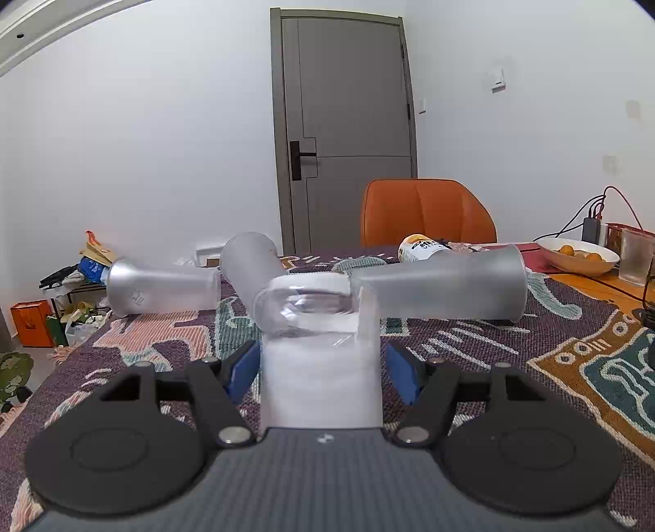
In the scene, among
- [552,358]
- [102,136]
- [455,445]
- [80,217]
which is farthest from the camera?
[80,217]

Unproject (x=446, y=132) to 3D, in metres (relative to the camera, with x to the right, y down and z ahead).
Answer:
(0.651, -0.752, 1.412)

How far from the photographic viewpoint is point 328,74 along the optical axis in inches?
61.48

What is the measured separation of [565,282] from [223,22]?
6.916ft

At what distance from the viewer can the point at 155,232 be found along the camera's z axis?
1640 millimetres

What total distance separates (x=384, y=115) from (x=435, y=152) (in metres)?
0.414

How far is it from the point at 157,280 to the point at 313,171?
1.497m

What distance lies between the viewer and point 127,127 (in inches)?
55.53

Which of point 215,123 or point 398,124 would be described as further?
point 398,124

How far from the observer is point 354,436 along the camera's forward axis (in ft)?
0.200

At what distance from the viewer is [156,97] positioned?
1.402 m

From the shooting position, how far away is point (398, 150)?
1.773 metres

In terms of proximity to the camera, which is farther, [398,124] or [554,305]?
[398,124]

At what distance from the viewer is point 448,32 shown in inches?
44.01

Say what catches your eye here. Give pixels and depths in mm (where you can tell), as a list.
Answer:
- patterned cloth (471, 356): 249 mm
- clear cup (319, 348)

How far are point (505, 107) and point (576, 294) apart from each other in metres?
1.035

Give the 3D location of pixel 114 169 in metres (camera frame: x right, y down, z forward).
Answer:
(-1.299, -0.641, 1.467)

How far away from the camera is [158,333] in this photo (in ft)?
1.026
